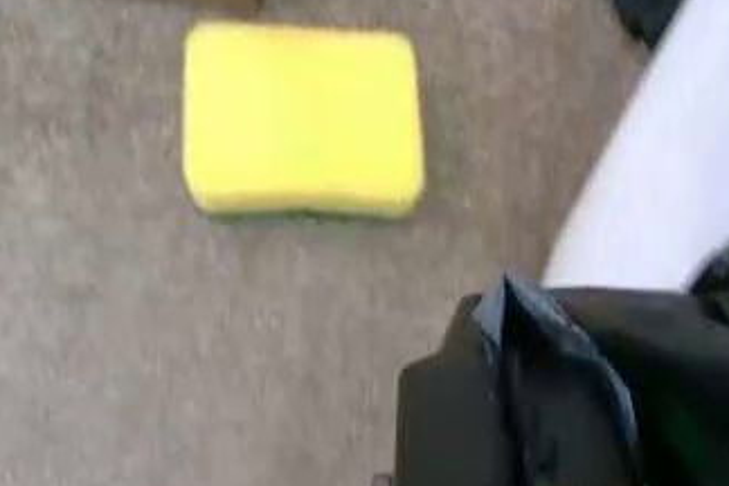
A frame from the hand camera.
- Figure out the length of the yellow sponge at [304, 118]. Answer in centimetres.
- Approximately 11.3 centimetres.
